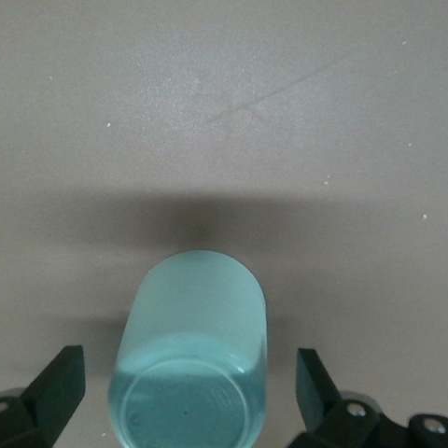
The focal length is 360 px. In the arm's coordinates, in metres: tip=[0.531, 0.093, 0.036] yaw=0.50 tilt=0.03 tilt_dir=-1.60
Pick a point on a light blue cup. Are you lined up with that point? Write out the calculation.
Light blue cup: pixel (188, 386)
Where the gripper would land: (194, 356)
Gap right in the picture ≈ 0.002 m
Gap up in the picture ≈ 0.014 m, ignoring height (the point only appears below the landing spot because of the viewpoint)
Picture right, in the arm's axes = (cos(yaw), sin(yaw)) = (cos(0.50), sin(0.50)) = (0.878, 0.479)
Picture up, in the arm's axes = (-sin(yaw), cos(yaw)) = (-0.479, 0.878)
Move = gap right × picture right + gap up × picture up = 0.002 × (0.878, 0.479) + 0.014 × (-0.479, 0.878) = (-0.005, 0.013) m
Goal = tip + move = (0.531, 0.093) + (-0.005, 0.013) = (0.526, 0.106) m
Distance to move = √((-0.005)² + 0.013²) = 0.014 m
Lined up (within 0.02 m)? 0.014 < 0.02, so yes
